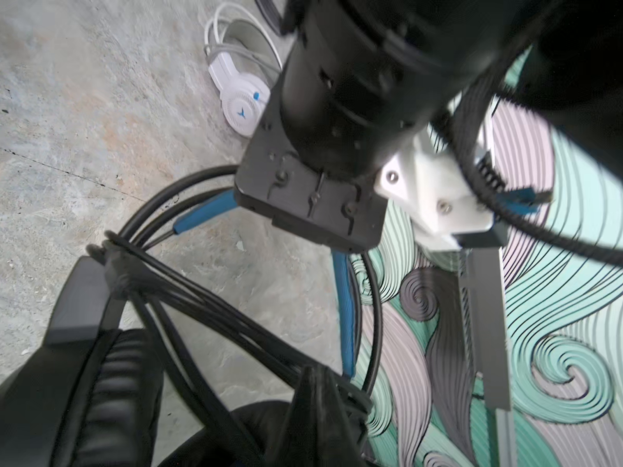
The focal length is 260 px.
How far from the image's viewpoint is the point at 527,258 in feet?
1.679

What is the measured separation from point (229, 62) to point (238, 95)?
0.164ft

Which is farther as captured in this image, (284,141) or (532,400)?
(532,400)

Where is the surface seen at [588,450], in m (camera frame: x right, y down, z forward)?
(0.509, 0.375, 0.480)

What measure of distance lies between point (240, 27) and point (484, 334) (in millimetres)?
650

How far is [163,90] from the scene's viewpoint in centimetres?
39.0

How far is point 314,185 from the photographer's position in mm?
111

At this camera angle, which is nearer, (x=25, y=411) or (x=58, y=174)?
(x=25, y=411)

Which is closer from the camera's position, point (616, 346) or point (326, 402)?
point (326, 402)

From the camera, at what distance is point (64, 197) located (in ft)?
0.970

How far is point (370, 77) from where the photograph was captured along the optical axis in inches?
2.61

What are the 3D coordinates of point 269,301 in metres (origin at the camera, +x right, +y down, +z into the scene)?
(-0.085, 0.129, 0.539)

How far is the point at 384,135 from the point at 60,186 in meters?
0.366

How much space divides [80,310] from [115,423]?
0.159 feet

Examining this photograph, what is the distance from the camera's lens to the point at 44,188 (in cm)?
28.4

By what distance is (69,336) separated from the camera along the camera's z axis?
4.35 inches

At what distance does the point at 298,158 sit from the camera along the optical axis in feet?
0.360
